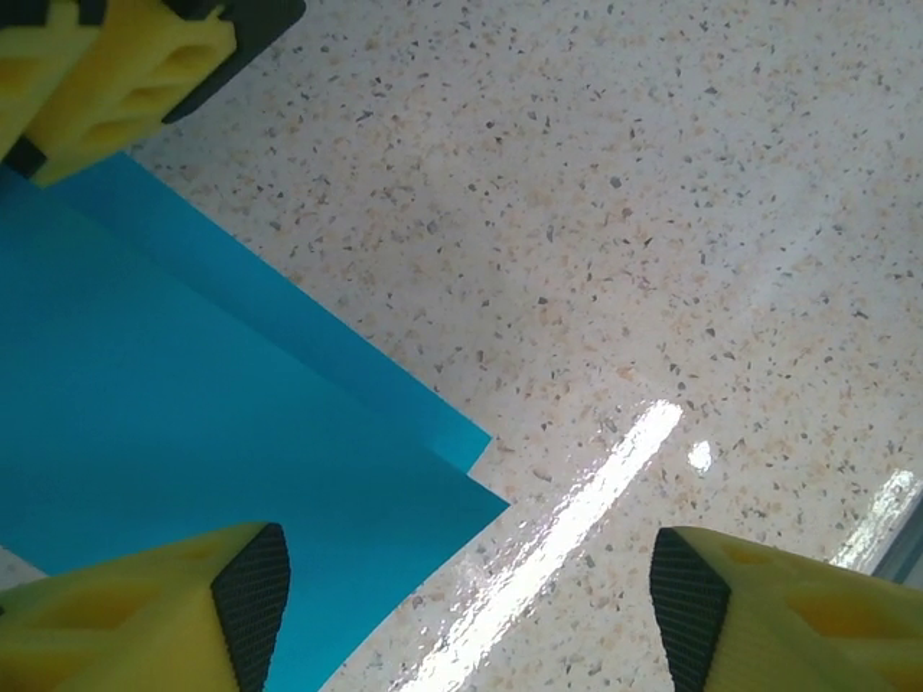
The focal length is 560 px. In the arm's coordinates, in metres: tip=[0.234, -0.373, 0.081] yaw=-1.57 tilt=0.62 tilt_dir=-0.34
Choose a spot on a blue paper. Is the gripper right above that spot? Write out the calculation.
Blue paper: pixel (113, 193)
Where the gripper would land: (418, 495)
Offset right in the picture ~ -0.082 m
Offset up in the picture ~ 0.080 m
Picture right, in the arm's axes = (cos(yaw), sin(yaw)) = (cos(-1.57), sin(-1.57)) = (0.001, -1.000)
Picture up, in the arm's axes = (-sin(yaw), cos(yaw)) = (1.000, 0.001)
Move = offset right * picture right + offset up * picture up = -0.082 * (0.001, -1.000) + 0.080 * (1.000, 0.001) = (0.080, 0.082) m
Goal = tip + move = (0.234, -0.373) + (0.080, 0.082) = (0.314, -0.291) m
Length of the move = sqrt(0.080**2 + 0.082**2) = 0.115 m
Lined up (within 0.02 m)? 0.115 >= 0.02, so no
